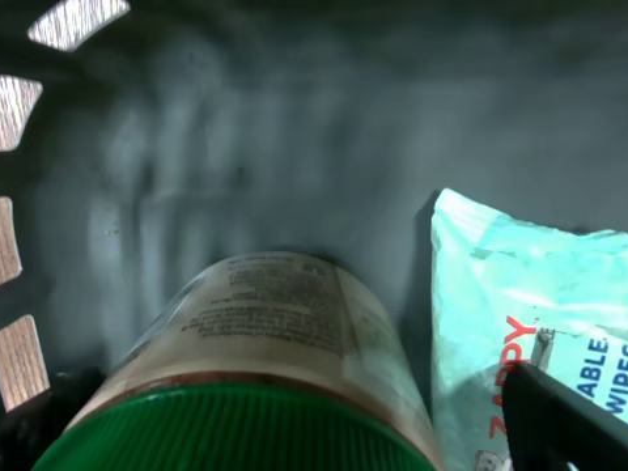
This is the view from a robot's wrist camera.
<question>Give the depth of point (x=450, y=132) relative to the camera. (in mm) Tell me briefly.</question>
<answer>The range from the camera to point (x=450, y=132) is 108 mm.</answer>
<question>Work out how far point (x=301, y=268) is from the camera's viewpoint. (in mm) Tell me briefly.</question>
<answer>Point (x=301, y=268) sits 104 mm from the camera.</answer>
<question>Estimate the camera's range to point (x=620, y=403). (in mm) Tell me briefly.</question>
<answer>From the viewpoint of this photo, point (x=620, y=403) is 95 mm away.</answer>
